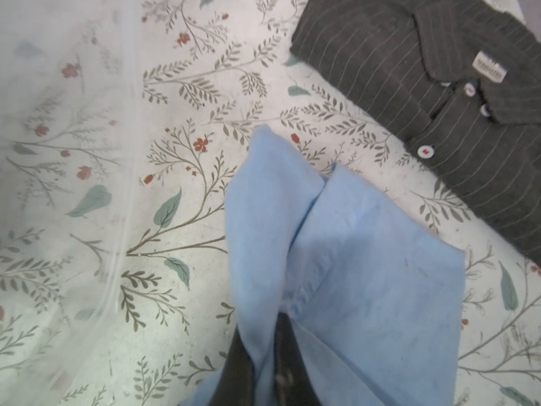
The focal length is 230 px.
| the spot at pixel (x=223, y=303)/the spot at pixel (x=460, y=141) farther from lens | The spot at pixel (x=460, y=141) |
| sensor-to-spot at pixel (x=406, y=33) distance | 0.238m |
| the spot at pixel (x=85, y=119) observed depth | 0.196m |
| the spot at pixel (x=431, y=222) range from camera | 0.203m |
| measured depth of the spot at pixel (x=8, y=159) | 0.181m |
